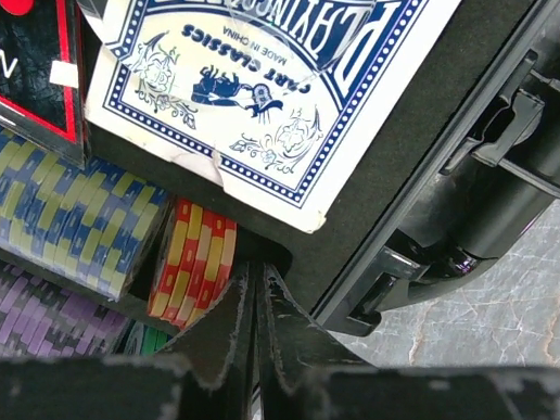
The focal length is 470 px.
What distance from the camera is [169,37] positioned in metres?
0.10

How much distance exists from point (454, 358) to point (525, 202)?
93 mm

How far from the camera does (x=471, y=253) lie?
0.525 feet

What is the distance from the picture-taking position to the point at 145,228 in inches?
4.81

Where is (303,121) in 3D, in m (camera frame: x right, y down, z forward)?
(0.005, -0.020, 0.109)

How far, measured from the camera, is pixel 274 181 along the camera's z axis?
0.12 m

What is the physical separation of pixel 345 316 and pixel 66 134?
9.5cm

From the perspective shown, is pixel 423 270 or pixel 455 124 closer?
pixel 455 124

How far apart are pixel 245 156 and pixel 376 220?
0.04 m

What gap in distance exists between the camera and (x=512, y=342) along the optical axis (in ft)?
0.67

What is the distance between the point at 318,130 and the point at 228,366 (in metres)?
0.06

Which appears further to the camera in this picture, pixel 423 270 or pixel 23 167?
pixel 423 270

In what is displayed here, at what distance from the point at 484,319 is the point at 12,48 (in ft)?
0.64

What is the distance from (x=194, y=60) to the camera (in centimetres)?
10.2

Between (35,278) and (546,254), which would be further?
(546,254)

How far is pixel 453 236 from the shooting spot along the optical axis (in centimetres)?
16.4

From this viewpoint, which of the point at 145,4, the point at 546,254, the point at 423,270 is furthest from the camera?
the point at 546,254

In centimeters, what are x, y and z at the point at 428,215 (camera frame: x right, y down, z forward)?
(5.6, 0.2, 18.0)

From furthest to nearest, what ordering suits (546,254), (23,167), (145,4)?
(546,254), (23,167), (145,4)

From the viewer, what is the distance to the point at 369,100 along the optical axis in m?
0.10

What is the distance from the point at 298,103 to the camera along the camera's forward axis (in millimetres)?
107

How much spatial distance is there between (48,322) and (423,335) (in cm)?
15.3

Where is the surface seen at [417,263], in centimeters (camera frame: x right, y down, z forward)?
(3.9, 1.5, 13.6)
